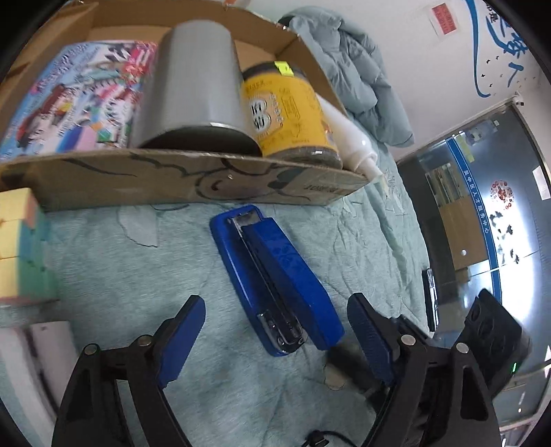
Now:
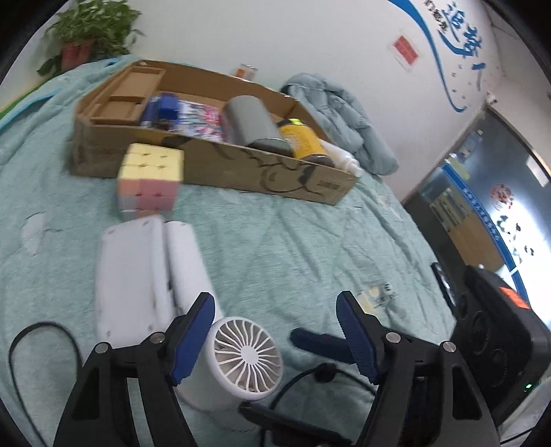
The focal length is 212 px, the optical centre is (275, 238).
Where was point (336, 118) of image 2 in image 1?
[347, 67]
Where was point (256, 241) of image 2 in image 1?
hidden
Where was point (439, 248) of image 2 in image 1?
[426, 221]
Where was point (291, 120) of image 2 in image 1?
[277, 66]
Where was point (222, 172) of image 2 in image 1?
[116, 192]
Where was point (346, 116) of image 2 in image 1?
[362, 67]
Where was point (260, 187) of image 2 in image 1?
[199, 197]
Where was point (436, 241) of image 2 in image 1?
[424, 211]
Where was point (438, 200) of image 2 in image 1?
[435, 172]
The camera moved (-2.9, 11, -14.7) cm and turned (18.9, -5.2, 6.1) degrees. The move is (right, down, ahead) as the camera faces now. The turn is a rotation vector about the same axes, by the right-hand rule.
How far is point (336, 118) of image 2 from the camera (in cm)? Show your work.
Same point in image 1: (347, 67)
Lens distortion: too large to triangulate
Depth ≈ 64.2 cm
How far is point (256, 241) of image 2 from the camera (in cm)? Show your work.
Same point in image 1: hidden, so can't triangulate
Depth ≈ 26.7 cm
